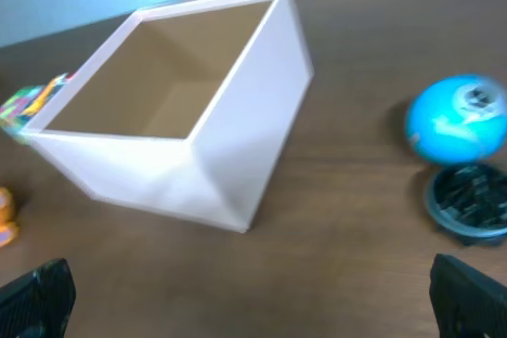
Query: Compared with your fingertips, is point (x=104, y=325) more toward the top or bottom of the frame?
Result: bottom
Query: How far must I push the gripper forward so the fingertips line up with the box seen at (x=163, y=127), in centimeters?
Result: 31.4 centimeters
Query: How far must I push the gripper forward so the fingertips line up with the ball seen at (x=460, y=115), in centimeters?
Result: 13.2 centimeters
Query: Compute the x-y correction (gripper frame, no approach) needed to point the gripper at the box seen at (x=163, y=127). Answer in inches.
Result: left: 3.8 inches, down: 3.1 inches
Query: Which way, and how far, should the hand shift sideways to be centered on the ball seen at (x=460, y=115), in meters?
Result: right: 0.133 meters
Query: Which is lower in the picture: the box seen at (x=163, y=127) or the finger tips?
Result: the finger tips
